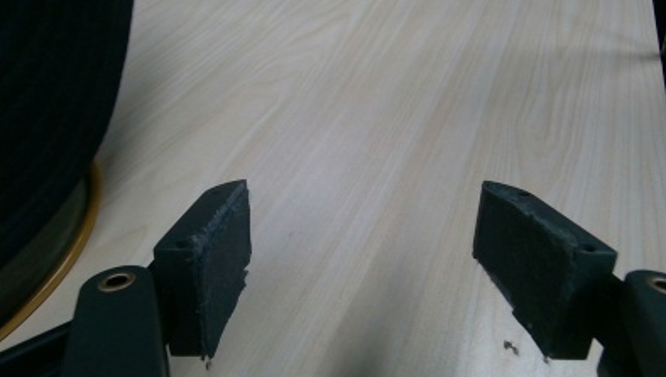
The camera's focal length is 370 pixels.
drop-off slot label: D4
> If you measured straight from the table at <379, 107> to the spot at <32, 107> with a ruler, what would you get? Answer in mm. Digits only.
175
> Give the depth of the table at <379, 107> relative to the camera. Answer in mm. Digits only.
235
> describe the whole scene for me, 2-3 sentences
An open gripper with two dark, worn-edged jaws is over a pale wood-grain tabletop. There is nothing between the jaws apart from bare surface, with a few small dark crumbs near them. At the left edge, part of a round black ridged object is visible, with a golden-brown rim below it.
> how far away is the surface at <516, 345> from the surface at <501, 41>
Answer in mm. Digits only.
233
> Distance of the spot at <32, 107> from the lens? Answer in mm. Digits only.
128
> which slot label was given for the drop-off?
The drop-off slot is D4.
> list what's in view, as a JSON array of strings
["pale wood-grain tabletop", "two dark gripper jaws", "round black ridged object", "golden-brown curved rim", "small dark crumbs"]
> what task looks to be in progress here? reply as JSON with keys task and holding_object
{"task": "unclear, the gripper is open above a table with nothing between its jaws", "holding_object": false}
